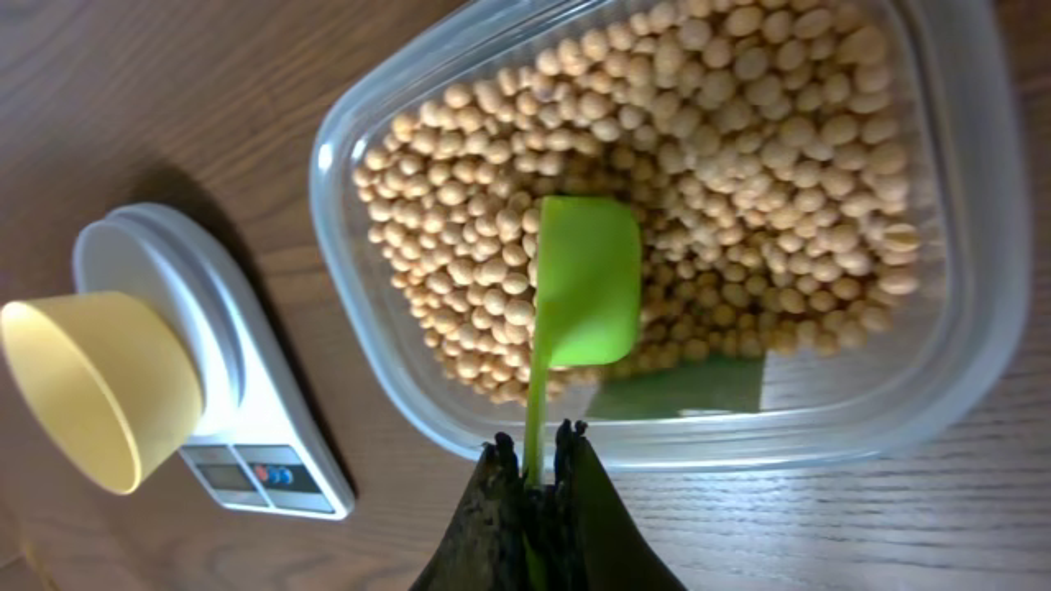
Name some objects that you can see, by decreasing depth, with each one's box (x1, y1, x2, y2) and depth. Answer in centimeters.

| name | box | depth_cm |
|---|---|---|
| white kitchen scale | [74, 204, 355, 520] | 33.3 |
| yellow cup | [0, 292, 204, 494] | 25.5 |
| clear plastic container | [310, 0, 1031, 470] | 9.6 |

